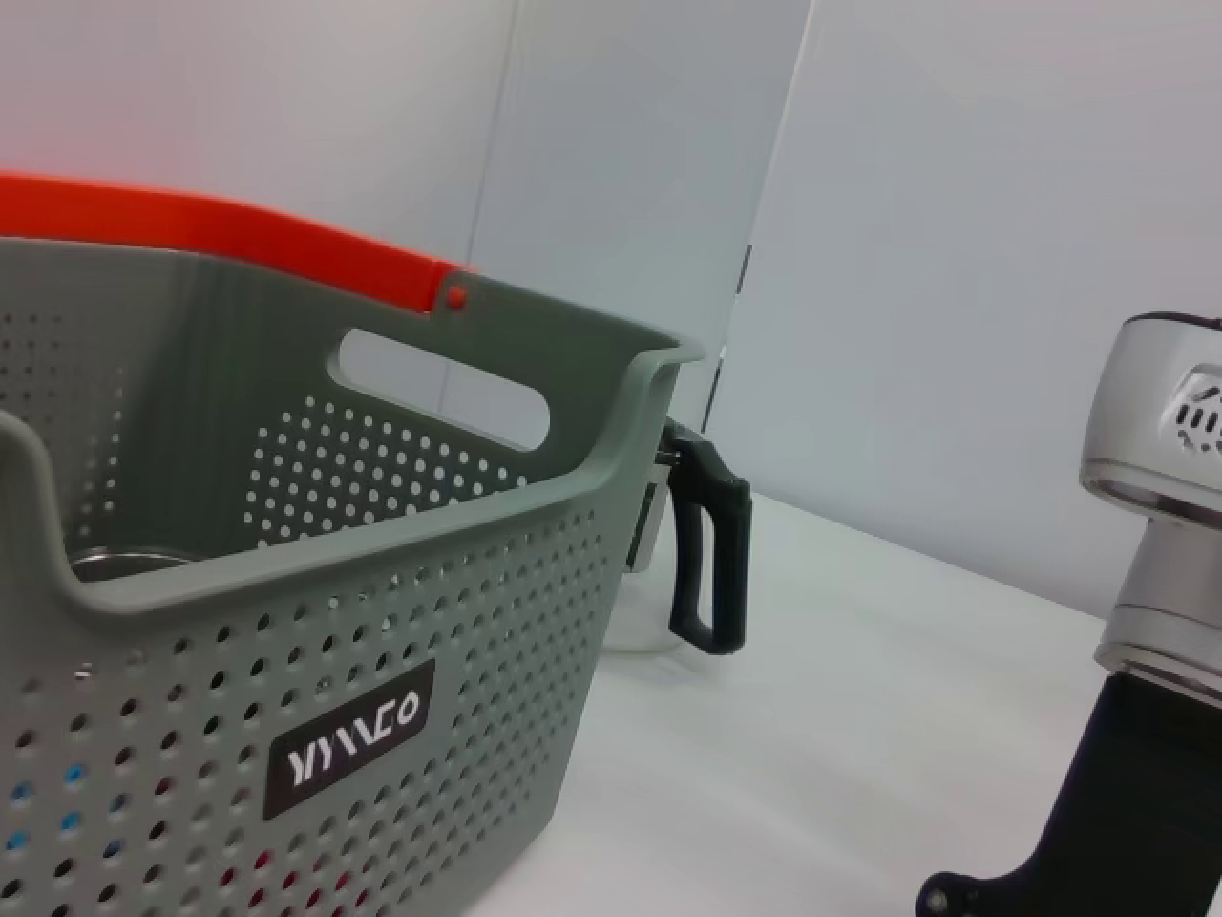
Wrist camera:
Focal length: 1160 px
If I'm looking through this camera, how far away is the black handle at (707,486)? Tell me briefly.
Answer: The range from the camera to the black handle at (707,486) is 23.1 in.
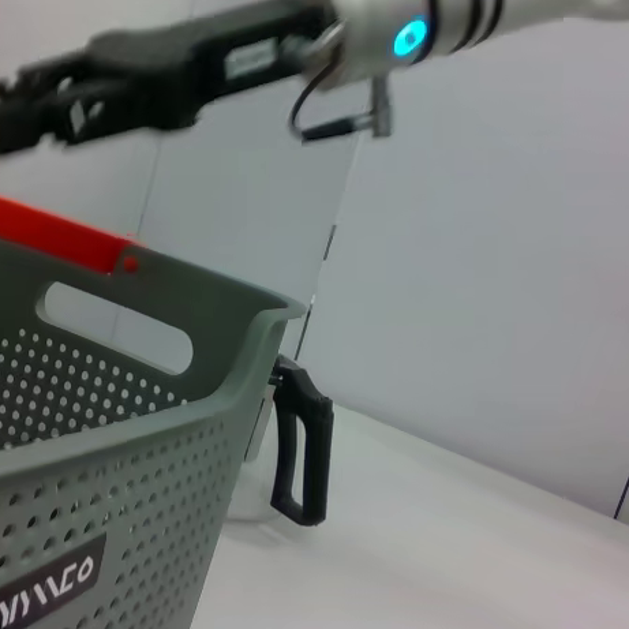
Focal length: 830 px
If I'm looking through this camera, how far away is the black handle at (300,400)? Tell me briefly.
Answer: The range from the camera to the black handle at (300,400) is 22.9 in.
